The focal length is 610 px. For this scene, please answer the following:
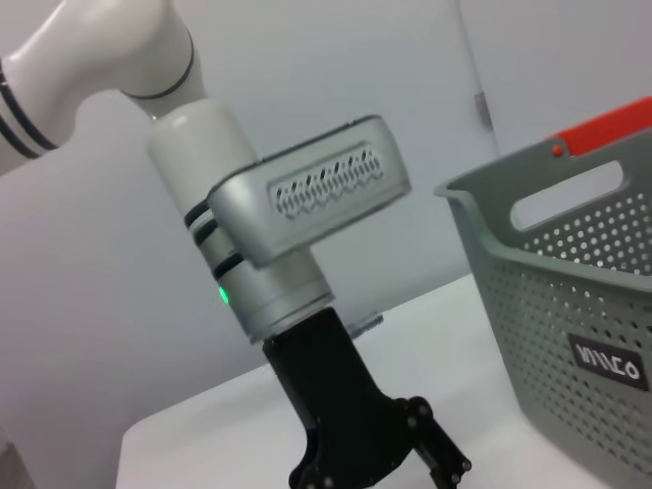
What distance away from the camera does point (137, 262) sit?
801 millimetres

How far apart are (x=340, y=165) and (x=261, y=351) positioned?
571mm

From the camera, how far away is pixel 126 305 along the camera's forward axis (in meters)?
0.81

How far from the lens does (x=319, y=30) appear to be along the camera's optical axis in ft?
2.56

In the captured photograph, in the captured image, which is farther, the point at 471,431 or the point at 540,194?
the point at 540,194

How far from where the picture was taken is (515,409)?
0.50 m

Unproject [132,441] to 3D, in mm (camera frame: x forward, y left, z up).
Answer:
(705, 226, -220)

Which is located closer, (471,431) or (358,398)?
(358,398)

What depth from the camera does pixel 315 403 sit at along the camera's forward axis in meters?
0.35

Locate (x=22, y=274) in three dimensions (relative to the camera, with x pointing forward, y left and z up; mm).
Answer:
(786, 390, -34)

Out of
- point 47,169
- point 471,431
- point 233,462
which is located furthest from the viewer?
point 47,169

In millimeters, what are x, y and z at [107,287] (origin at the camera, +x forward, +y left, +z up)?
(803, 291, -52)

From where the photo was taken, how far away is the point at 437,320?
0.72m

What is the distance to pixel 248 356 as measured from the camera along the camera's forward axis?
0.85 m

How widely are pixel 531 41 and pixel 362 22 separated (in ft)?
0.72

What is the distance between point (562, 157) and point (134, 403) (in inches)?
25.03

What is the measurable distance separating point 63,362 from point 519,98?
0.69 metres

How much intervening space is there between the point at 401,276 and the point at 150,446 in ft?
1.28

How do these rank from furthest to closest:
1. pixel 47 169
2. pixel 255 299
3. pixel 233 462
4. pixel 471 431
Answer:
pixel 47 169, pixel 233 462, pixel 471 431, pixel 255 299

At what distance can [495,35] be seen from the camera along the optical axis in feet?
2.63

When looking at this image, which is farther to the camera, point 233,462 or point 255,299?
point 233,462

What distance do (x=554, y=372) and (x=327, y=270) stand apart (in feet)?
1.58

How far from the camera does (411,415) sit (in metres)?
0.37
